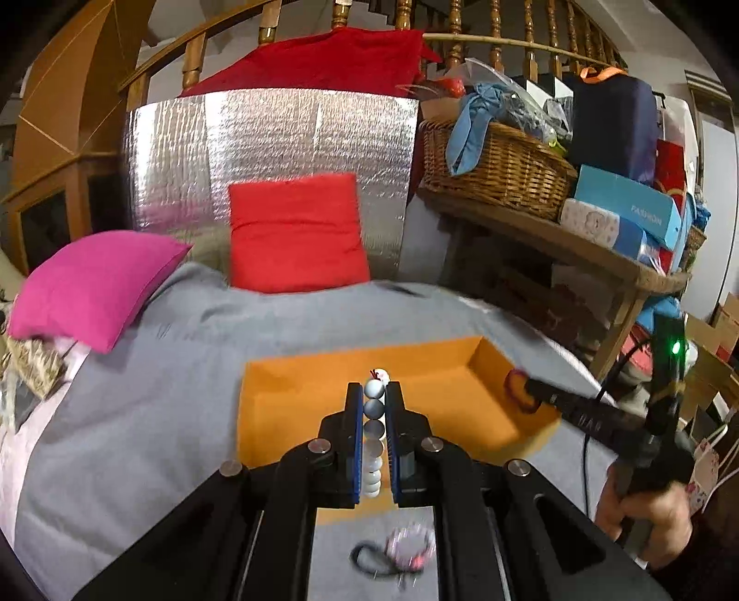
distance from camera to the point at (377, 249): 104 centimetres
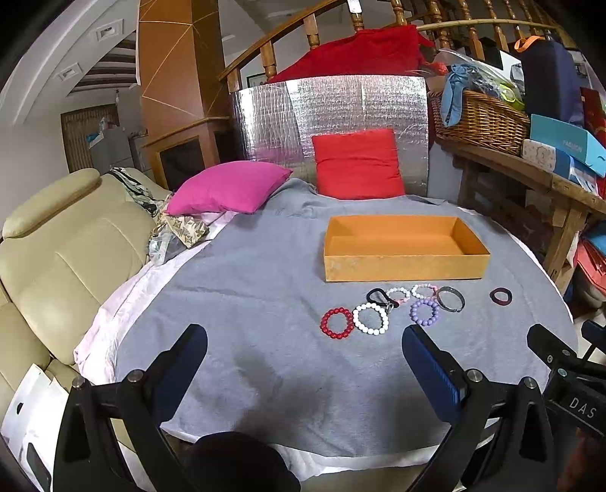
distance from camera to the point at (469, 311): 34 centimetres
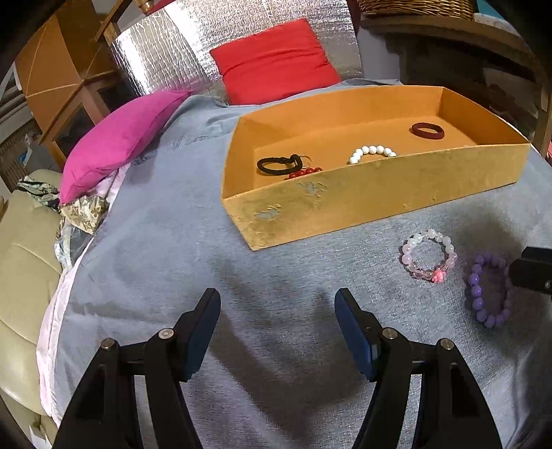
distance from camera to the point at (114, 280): 23 centimetres
